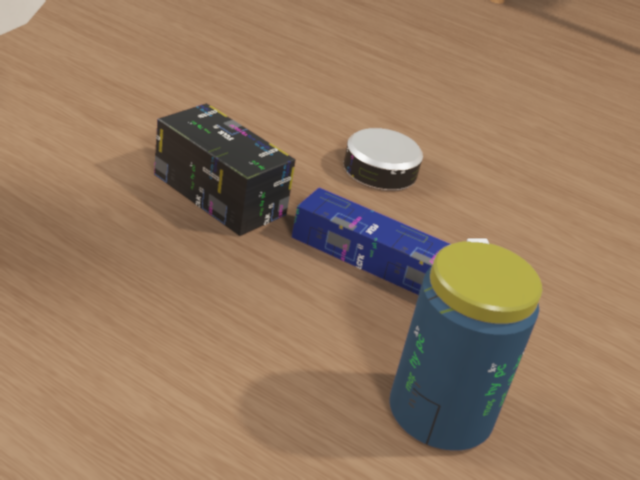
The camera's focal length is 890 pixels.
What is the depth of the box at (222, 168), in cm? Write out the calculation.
Real size ≈ 15.3 cm
Endpoints: (157, 128), (287, 209)
Apparent size = √((287 - 157)² + (209 - 128)²) = 153 px
Depth = focal length × real size / apparent size = 890 × 15.3 / 153 = 89.0 cm
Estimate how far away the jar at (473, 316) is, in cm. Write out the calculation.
Real size ≈ 15.8 cm
Endpoints: (431, 445), (497, 246)
Apparent size = √((497 - 431)² + (445 - 246)²) = 210 px
Depth = focal length × real size / apparent size = 890 × 15.8 / 210 = 67.0 cm
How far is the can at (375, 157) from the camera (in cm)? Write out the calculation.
Real size ≈ 8.2 cm
Endpoints: (346, 150), (419, 168)
Apparent size = √((419 - 346)² + (168 - 150)²) = 75 px
Depth = focal length × real size / apparent size = 890 × 8.2 / 75 = 97.3 cm
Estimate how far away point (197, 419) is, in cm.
66.9
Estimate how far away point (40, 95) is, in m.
1.025
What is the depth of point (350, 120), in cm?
109.7
